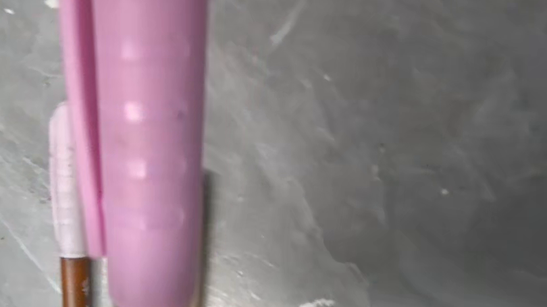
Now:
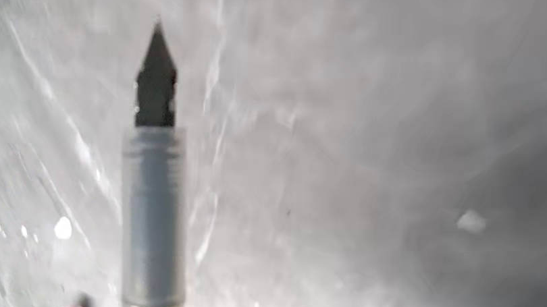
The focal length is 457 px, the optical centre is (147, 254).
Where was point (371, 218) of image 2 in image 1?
out of view
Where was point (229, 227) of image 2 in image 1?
[329, 1]
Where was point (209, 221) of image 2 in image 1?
out of view
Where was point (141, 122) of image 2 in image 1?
out of view
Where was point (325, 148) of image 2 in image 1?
out of view
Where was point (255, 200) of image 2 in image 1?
out of view
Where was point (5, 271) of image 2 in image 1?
out of view
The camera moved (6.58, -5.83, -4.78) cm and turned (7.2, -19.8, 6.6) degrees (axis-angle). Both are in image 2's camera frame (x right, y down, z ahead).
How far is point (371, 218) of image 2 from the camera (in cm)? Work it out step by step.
Match in image 1: out of view, so can't triangulate
Depth by eye ~ 14.3 cm
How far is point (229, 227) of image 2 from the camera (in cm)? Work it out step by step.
Match in image 1: (329, 1)
Lens distortion: small, but non-square pixels can throw off triangulation
Depth by eye ~ 17.6 cm
